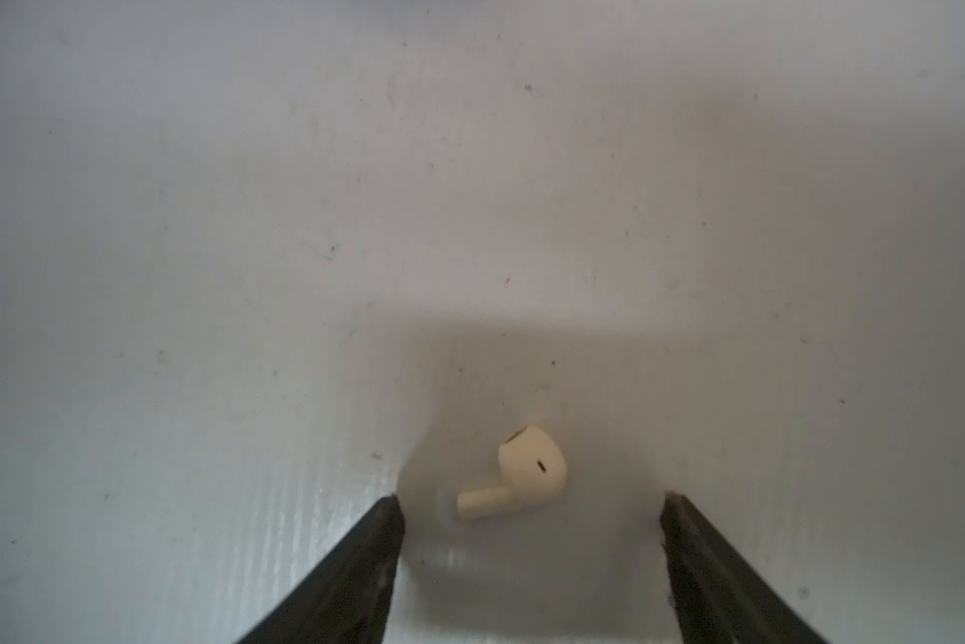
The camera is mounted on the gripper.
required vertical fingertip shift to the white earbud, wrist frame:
0.7 cm up.
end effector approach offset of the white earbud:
0.8 cm.
